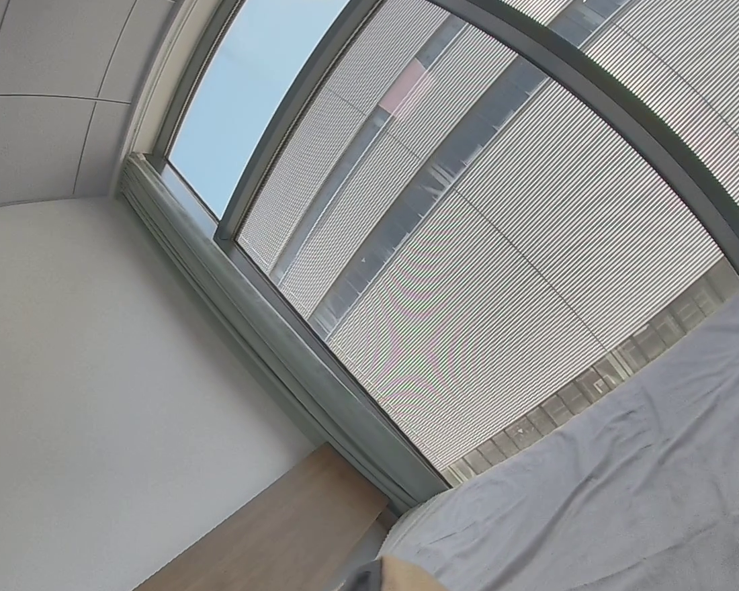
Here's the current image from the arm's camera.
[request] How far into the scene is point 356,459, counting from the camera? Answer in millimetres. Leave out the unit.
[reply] 1351
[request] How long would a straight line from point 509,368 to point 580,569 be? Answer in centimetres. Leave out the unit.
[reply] 82.6
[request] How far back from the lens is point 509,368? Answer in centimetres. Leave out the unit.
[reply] 116.5
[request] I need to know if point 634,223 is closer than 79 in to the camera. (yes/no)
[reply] yes
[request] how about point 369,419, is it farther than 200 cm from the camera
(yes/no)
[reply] no
